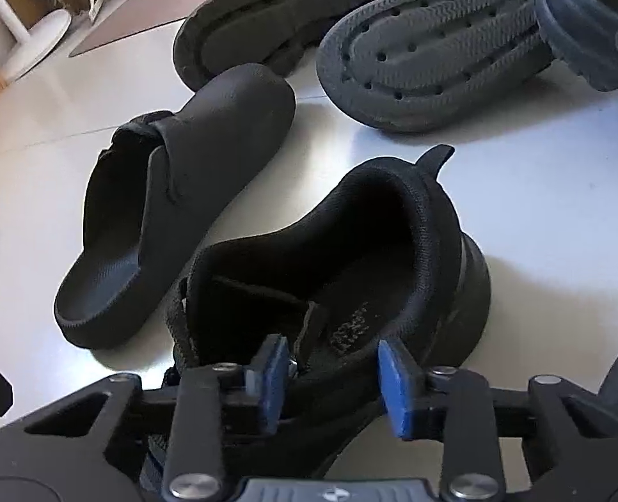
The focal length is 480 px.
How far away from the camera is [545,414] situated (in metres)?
0.073

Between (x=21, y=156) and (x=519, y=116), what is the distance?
2.719 ft

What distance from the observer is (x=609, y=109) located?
30.9 centimetres

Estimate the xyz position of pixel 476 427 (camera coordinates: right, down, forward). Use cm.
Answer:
(2.8, 3.0, 7.3)

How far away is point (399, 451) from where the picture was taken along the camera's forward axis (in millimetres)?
225

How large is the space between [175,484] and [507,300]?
9.50 inches

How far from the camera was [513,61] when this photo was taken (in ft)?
1.099

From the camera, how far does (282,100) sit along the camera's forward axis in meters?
0.422

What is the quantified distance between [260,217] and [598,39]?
0.940 ft

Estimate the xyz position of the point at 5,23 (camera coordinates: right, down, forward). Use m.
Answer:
(-0.887, -0.638, 1.042)

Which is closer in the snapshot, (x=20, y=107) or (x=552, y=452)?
(x=552, y=452)

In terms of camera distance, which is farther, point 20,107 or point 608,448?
point 20,107

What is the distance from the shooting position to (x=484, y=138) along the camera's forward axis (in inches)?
13.48

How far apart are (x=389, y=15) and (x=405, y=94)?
70 mm

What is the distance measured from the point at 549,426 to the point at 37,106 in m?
1.125

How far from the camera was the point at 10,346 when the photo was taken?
1.411 feet

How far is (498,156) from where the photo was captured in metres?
0.327

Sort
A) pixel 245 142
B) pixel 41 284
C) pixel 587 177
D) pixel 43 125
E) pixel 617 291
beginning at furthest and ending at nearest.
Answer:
pixel 43 125
pixel 41 284
pixel 245 142
pixel 587 177
pixel 617 291

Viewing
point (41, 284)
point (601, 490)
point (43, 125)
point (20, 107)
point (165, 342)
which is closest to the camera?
point (601, 490)

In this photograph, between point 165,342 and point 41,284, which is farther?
point 41,284

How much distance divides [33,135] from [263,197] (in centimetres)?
66.3

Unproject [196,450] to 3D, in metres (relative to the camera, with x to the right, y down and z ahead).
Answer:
(-0.018, 0.031, 0.068)

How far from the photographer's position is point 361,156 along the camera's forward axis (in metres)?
0.383
